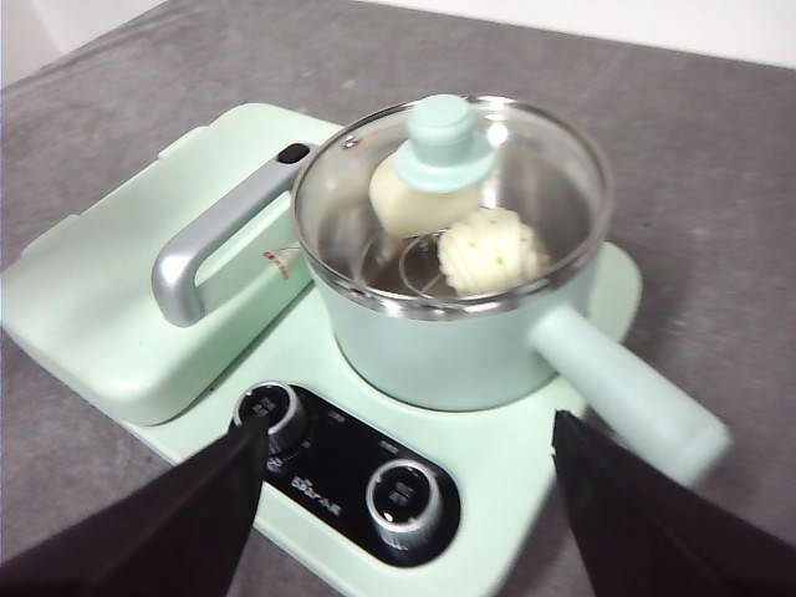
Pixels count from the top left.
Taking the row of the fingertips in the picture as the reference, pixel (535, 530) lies below it.
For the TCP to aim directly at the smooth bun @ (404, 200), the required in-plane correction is 2 millimeters left and 7 millimeters up.
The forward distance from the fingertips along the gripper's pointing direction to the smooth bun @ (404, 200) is 217 millimeters.
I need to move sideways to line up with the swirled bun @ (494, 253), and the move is 43 millimeters right.
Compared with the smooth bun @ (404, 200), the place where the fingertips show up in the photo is lower.
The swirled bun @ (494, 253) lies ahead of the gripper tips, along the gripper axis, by 168 millimeters.
